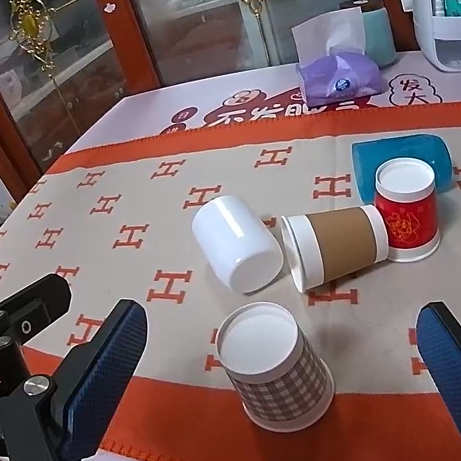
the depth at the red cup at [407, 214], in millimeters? 315
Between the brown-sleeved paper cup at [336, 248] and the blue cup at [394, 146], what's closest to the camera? brown-sleeved paper cup
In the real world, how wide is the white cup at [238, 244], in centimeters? 6.4
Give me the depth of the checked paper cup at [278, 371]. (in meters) 0.207
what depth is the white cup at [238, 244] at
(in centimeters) 33.8
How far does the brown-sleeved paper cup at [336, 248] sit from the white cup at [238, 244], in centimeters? 8.9
